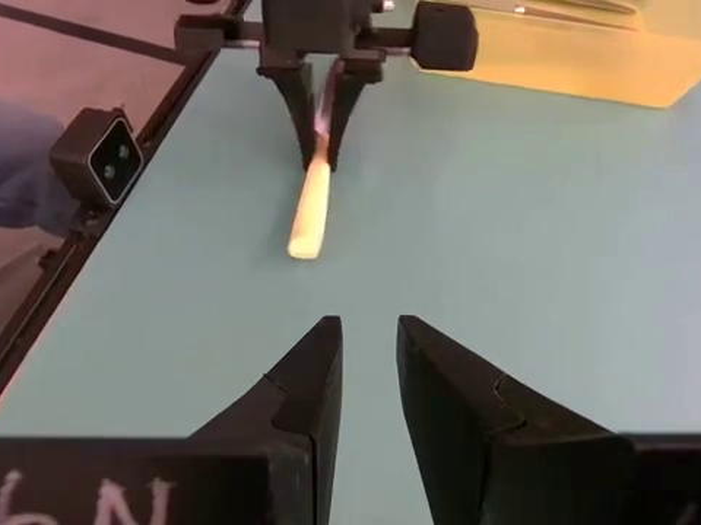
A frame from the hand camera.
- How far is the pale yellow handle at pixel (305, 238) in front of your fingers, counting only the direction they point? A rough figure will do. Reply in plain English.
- Along where the gripper points, the separation between its tips and the pale yellow handle at pixel (305, 238) is 7 in.
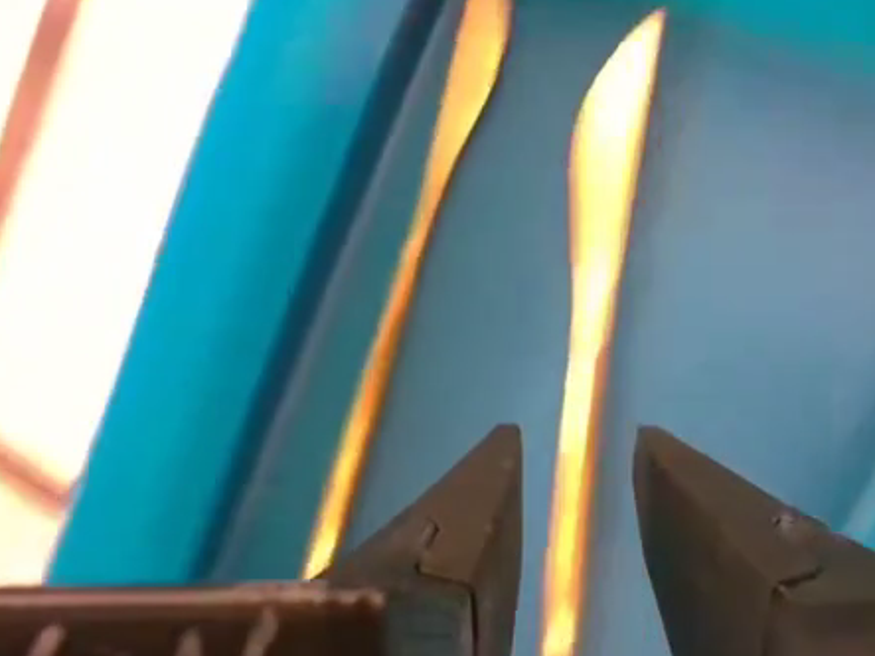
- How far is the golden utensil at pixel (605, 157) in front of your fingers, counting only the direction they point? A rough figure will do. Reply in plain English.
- Along where the gripper points, the separation between its tips and the golden utensil at pixel (605, 157) is 3 in.
